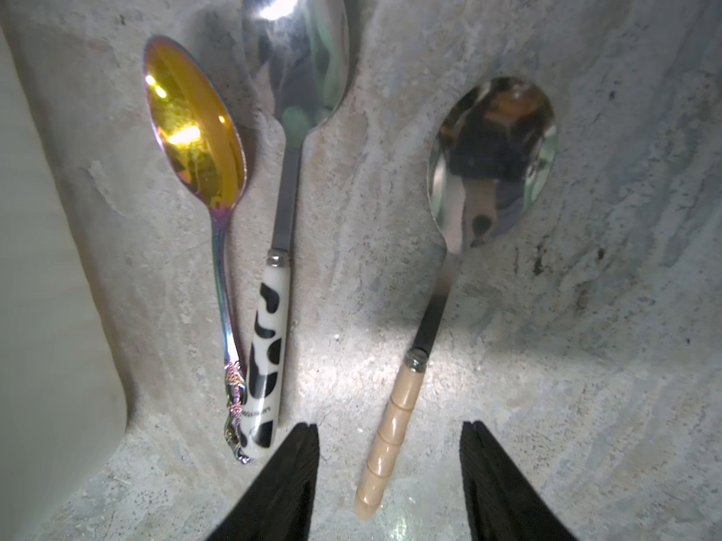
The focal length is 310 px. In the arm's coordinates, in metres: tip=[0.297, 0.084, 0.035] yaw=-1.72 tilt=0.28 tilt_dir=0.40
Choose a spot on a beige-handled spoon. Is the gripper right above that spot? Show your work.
Beige-handled spoon: pixel (400, 410)
Going straight down, the gripper lands at: (390, 390)
Gap right in the picture: about 0.004 m
Gap up in the picture: about -0.007 m
Picture right, in the arm's axes = (cos(yaw), sin(yaw)) = (cos(-1.72), sin(-1.72)) = (-0.149, -0.989)
Picture up, in the arm's axes = (-sin(yaw), cos(yaw)) = (0.989, -0.149)
Move = gap right * picture right + gap up * picture up = 0.004 * (-0.149, -0.989) + (-0.007) * (0.989, -0.149) = (-0.008, -0.003) m
Goal = tip + move = (0.297, 0.084) + (-0.008, -0.003) = (0.289, 0.081) m
Length of the move = sqrt((-0.008)^2 + (-0.003)^2) = 0.009 m
Lined up (within 0.02 m)? 0.009 < 0.02, so yes
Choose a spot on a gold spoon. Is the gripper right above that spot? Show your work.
Gold spoon: pixel (195, 130)
Going straight down, the gripper lands at: (390, 390)
Gap right in the picture: about -0.064 m
Gap up in the picture: about 0.088 m
Picture right, in the arm's axes = (cos(yaw), sin(yaw)) = (cos(-1.72), sin(-1.72)) = (-0.149, -0.989)
Picture up, in the arm's axes = (-sin(yaw), cos(yaw)) = (0.989, -0.149)
Move = gap right * picture right + gap up * picture up = -0.064 * (-0.149, -0.989) + 0.088 * (0.989, -0.149) = (0.097, 0.050) m
Goal = tip + move = (0.297, 0.084) + (0.097, 0.050) = (0.394, 0.134) m
Length of the move = sqrt(0.097^2 + 0.050^2) = 0.109 m
Lined up (within 0.02 m)? 0.109 >= 0.02, so no
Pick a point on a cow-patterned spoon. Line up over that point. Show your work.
Cow-patterned spoon: pixel (268, 326)
Going straight down, the gripper lands at: (390, 390)
Gap right in the picture: about -0.048 m
Gap up in the picture: about 0.022 m
Picture right, in the arm's axes = (cos(yaw), sin(yaw)) = (cos(-1.72), sin(-1.72)) = (-0.149, -0.989)
Picture up, in the arm's axes = (-sin(yaw), cos(yaw)) = (0.989, -0.149)
Move = gap right * picture right + gap up * picture up = -0.048 * (-0.149, -0.989) + 0.022 * (0.989, -0.149) = (0.029, 0.044) m
Goal = tip + move = (0.297, 0.084) + (0.029, 0.044) = (0.326, 0.128) m
Length of the move = sqrt(0.029^2 + 0.044^2) = 0.053 m
Lined up already (within 0.02 m)? 0.053 >= 0.02, so no
